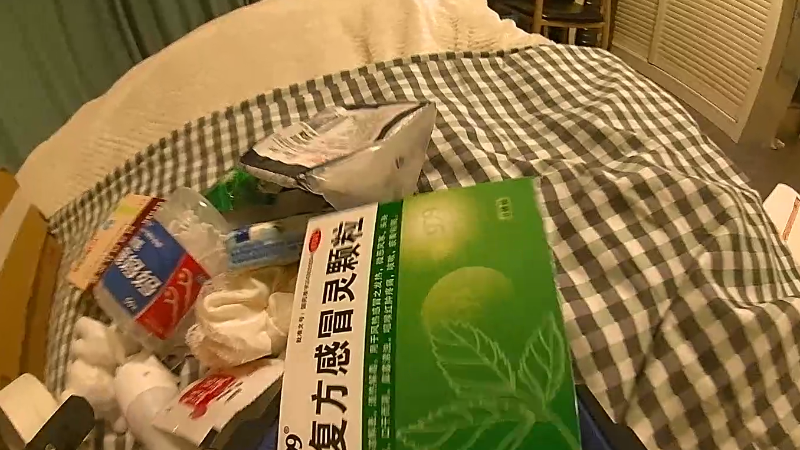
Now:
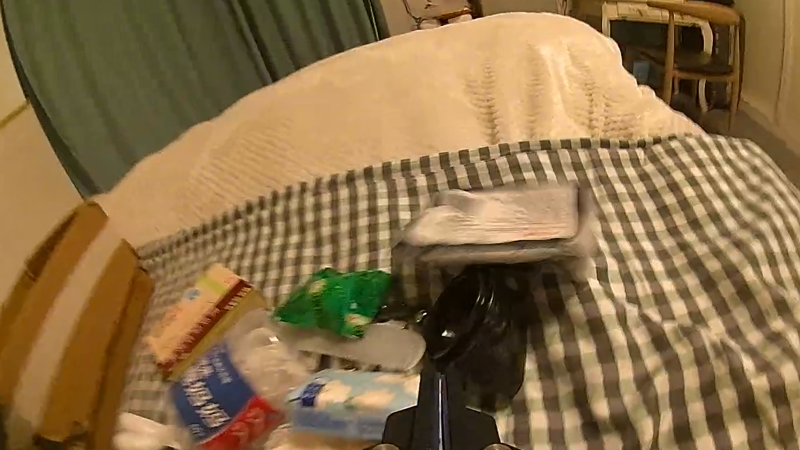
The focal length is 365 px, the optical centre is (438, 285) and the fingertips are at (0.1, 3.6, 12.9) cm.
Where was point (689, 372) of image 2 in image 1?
[559, 186]
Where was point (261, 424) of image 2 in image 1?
[190, 289]
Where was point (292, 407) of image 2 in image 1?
[224, 254]
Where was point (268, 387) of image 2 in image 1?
[197, 246]
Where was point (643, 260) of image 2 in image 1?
[507, 128]
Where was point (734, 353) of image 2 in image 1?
[594, 169]
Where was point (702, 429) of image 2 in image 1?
[582, 223]
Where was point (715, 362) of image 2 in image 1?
[580, 177]
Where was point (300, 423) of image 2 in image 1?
[235, 260]
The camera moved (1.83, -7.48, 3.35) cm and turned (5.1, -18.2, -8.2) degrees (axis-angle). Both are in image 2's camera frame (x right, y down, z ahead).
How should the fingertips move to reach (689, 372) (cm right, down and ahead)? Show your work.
In image 1: (559, 186)
Lens distortion: too large to triangulate
Depth by eye ≈ 15.5 cm
Right of the camera ≈ 13.3 cm
Down from the camera ≈ 4.6 cm
From the fingertips = (right, down, depth) - fingertips = (13.3, 4.6, 15.5) - (0.1, 3.6, 12.9) = (13.2, 1.0, 2.6) cm
If I closed now, would that point be between the fingertips? no
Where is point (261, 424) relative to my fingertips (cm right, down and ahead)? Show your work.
In image 1: (190, 289)
Lens distortion: too large to triangulate
Depth by eye ≈ 17.3 cm
Right of the camera ≈ -9.7 cm
Down from the camera ≈ 7.6 cm
From the fingertips = (right, down, depth) - fingertips = (-9.7, 7.6, 17.3) - (0.1, 3.6, 12.9) = (-9.8, 4.0, 4.4) cm
If I closed now, would that point be between the fingertips? no
